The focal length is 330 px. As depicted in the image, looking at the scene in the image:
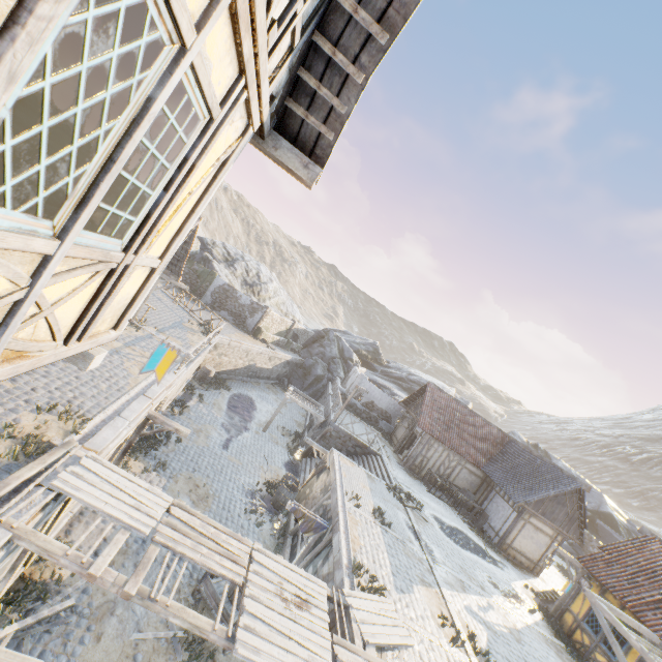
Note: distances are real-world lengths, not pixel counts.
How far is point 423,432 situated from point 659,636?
13467 mm

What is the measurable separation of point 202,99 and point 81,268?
153cm

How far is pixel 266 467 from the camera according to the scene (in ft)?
61.3

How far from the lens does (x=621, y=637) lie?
41.2ft

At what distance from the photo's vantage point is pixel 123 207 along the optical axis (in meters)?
2.41

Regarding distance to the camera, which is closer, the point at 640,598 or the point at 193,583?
the point at 193,583

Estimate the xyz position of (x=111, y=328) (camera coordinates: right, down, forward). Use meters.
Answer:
(-2.43, -0.03, 3.66)

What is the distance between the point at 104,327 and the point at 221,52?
2.76 metres

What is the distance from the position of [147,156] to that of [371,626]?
10051 mm

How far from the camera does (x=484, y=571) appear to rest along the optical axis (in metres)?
15.4

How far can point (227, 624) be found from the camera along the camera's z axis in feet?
27.3

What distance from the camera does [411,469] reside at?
23094 millimetres

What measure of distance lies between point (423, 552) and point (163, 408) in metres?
13.7

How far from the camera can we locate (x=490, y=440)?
2495 centimetres

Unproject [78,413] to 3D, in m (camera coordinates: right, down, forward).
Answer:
(-6.46, 2.10, 8.45)

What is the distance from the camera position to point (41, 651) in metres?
6.75

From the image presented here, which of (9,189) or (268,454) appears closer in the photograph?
(9,189)

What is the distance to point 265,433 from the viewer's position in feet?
73.9

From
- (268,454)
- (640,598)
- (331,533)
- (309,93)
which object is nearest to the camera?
(309,93)

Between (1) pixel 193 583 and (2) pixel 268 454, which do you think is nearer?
(1) pixel 193 583

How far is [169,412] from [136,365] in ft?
19.6

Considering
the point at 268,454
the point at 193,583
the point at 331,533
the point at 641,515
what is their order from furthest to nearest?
the point at 641,515, the point at 268,454, the point at 331,533, the point at 193,583

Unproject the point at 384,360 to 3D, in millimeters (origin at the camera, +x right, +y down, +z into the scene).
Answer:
(7619, 4217, 47344)
